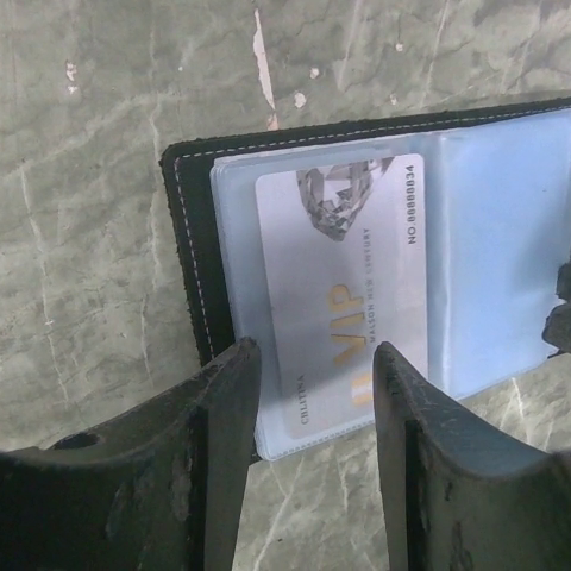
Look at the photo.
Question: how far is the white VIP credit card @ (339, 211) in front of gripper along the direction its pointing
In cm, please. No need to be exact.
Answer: 3 cm

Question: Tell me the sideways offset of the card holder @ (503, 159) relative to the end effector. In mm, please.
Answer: 61 mm right

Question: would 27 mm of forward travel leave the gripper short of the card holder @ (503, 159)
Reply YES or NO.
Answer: YES

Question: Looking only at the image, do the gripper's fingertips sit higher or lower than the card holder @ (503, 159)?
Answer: lower

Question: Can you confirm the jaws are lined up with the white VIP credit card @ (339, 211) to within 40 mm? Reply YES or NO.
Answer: YES

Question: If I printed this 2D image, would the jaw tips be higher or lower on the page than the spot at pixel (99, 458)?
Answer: higher

